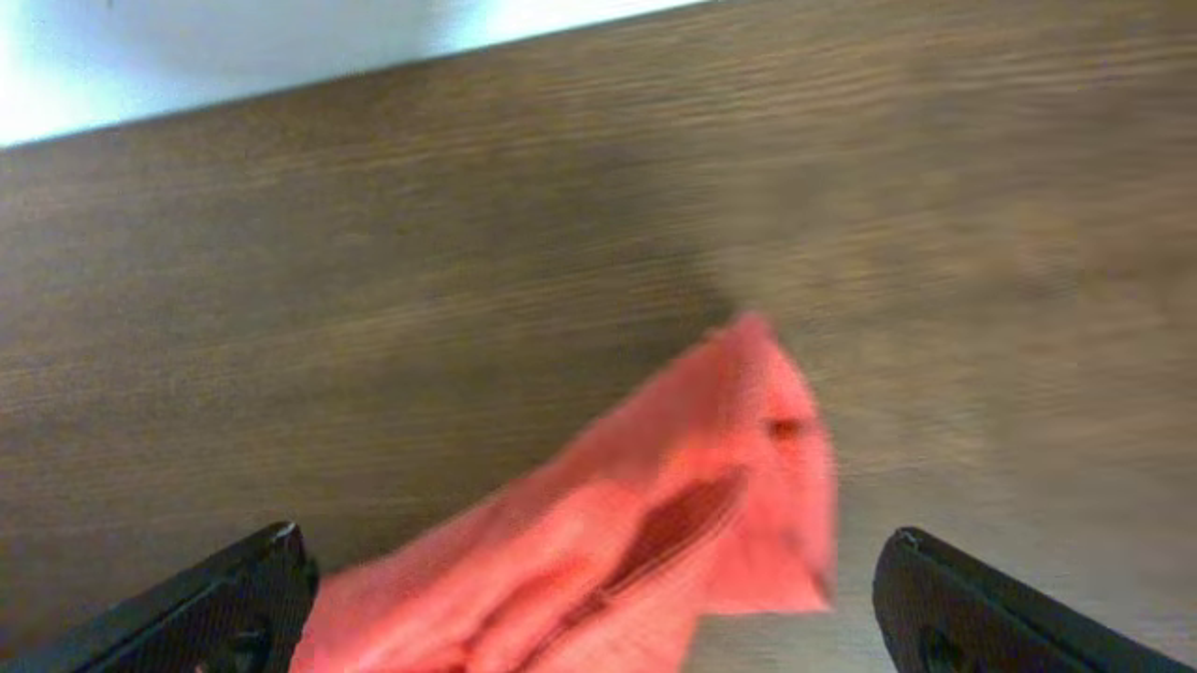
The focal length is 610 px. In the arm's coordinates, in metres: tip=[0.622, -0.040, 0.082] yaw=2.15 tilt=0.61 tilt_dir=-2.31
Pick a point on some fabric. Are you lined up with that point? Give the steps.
Fabric: at (666, 526)
Going straight down, the gripper lands at: (640, 504)
Error right in the picture ~ 0.007 m
Error up in the picture ~ -0.006 m
Picture right, in the arm's axes = (cos(yaw), sin(yaw)) = (cos(2.15), sin(2.15)) = (-0.547, 0.837)
Picture up, in the arm's axes = (-sin(yaw), cos(yaw)) = (-0.837, -0.547)
Move = error right * picture right + error up * picture up = 0.007 * (-0.547, 0.837) + (-0.006) * (-0.837, -0.547) = (0.001, 0.009) m
Goal = tip + move = (0.622, -0.040) + (0.001, 0.009) = (0.623, -0.031) m
Length of the move = sqrt(0.001**2 + 0.009**2) = 0.009 m
Lined up (within 0.02 m)? 0.009 < 0.02, so yes
